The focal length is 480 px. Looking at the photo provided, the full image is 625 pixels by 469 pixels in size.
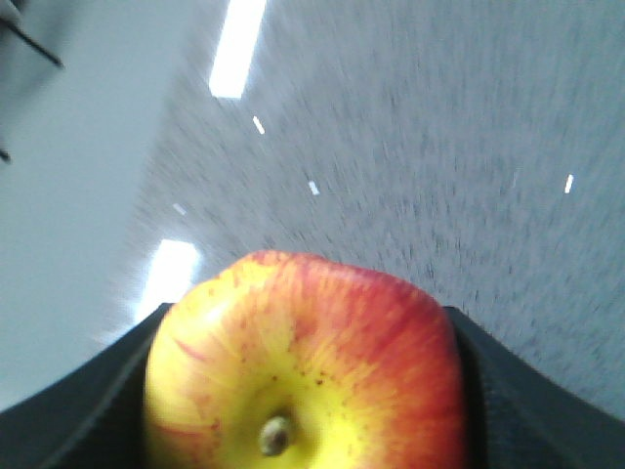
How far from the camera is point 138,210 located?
0.36m

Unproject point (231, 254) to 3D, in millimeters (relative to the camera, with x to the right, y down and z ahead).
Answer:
(-56, 25, 341)

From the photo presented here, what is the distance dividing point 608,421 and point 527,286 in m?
0.26

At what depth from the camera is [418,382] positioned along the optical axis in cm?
8.5

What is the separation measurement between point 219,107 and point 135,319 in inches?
7.04

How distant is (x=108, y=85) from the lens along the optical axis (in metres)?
1.60

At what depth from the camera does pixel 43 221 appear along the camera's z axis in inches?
55.94

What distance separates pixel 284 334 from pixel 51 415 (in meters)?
0.04

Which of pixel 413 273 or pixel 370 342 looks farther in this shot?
pixel 413 273

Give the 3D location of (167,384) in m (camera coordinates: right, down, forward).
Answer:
(-0.025, 0.029, 0.085)

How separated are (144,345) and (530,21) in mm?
414

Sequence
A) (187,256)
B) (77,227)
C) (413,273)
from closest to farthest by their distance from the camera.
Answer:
(413,273), (187,256), (77,227)

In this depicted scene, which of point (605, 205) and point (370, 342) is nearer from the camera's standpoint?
point (370, 342)

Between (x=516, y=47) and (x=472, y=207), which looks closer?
(x=472, y=207)

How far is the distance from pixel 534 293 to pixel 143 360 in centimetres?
27.8

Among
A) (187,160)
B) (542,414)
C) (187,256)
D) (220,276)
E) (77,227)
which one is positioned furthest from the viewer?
(77,227)

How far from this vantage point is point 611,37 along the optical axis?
0.38 meters

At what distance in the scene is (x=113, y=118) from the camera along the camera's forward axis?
154.5cm

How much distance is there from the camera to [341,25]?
41.9cm

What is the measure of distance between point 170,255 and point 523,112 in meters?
0.28

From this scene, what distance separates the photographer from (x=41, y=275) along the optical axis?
1.35m

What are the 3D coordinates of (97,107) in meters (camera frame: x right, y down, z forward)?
(-0.694, -0.361, 1.572)

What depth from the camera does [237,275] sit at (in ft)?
0.30
